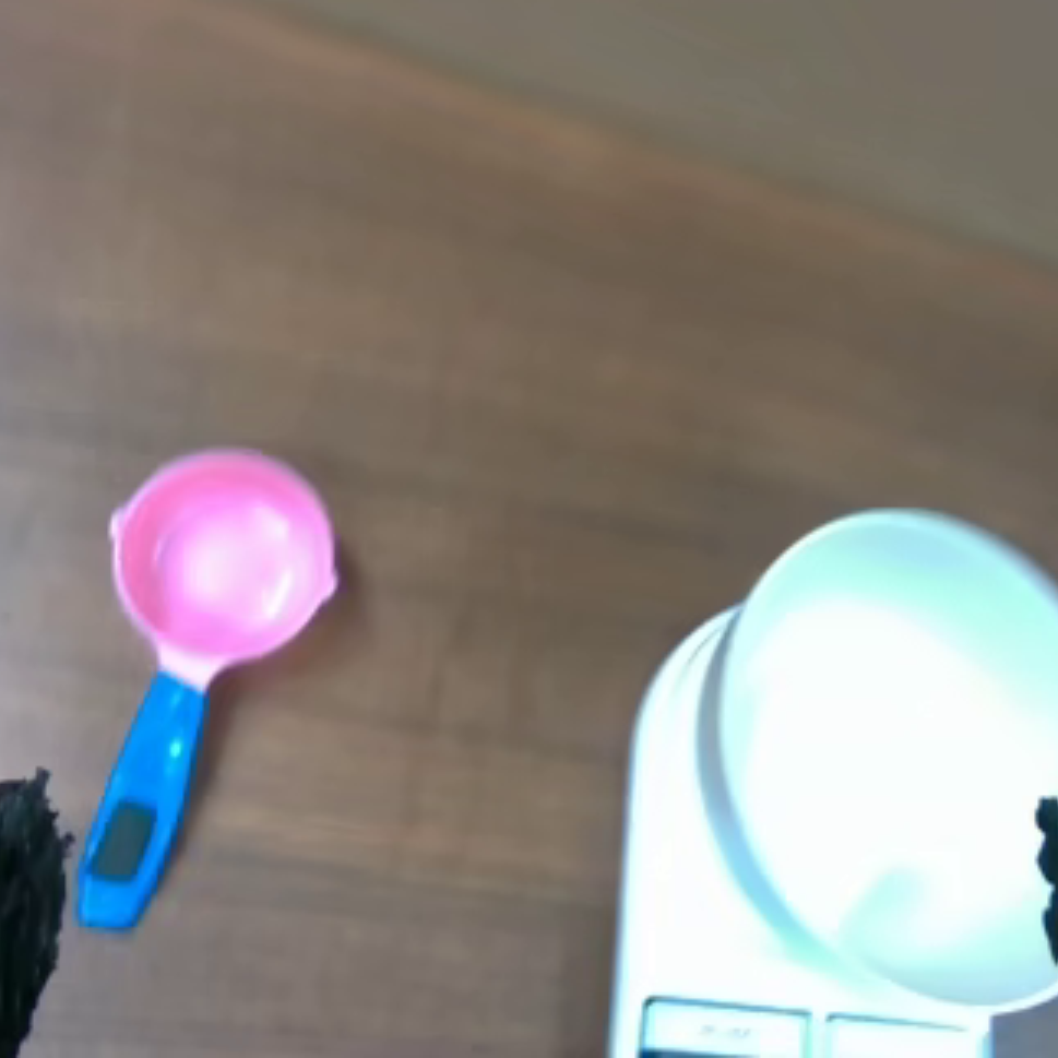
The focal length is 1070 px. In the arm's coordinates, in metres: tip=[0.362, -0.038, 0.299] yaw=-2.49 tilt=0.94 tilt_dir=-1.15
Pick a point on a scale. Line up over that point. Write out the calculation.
Scale: pixel (741, 981)
Where the gripper would land: (298, 943)
Error right in the picture ≈ 0.157 m
Error up in the picture ≈ -0.010 m
Picture right, in the arm's axes = (cos(yaw), sin(yaw)) = (cos(-2.49), sin(-2.49)) = (-0.795, -0.606)
Picture up, in the arm's axes = (-sin(yaw), cos(yaw)) = (0.606, -0.795)
Move = error right × picture right + error up × picture up = 0.157 × (-0.795, -0.606) + (-0.010) × (0.606, -0.795) = (-0.131, -0.087) m
Goal = tip + move = (0.362, -0.038) + (-0.131, -0.087) = (0.231, -0.125) m
Length of the move = √((-0.131)² + (-0.087)²) = 0.157 m
Already lined up (within 0.02 m)? 0.157 ≥ 0.02, so no
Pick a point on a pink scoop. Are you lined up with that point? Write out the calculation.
Pink scoop: pixel (224, 545)
Where the gripper would land: (298, 943)
Error right in the picture ≈ -0.044 m
Error up in the picture ≈ 0.137 m
Picture right, in the arm's axes = (cos(yaw), sin(yaw)) = (cos(-2.49), sin(-2.49)) = (-0.795, -0.606)
Picture up, in the arm's axes = (-sin(yaw), cos(yaw)) = (0.606, -0.795)
Move = error right × picture right + error up × picture up = -0.044 × (-0.795, -0.606) + 0.137 × (0.606, -0.795) = (0.118, -0.082) m
Goal = tip + move = (0.362, -0.038) + (0.118, -0.082) = (0.480, -0.120) m
Length of the move = √(0.118² + (-0.082)²) = 0.144 m
Lined up (within 0.02 m)? 0.144 ≥ 0.02, so no
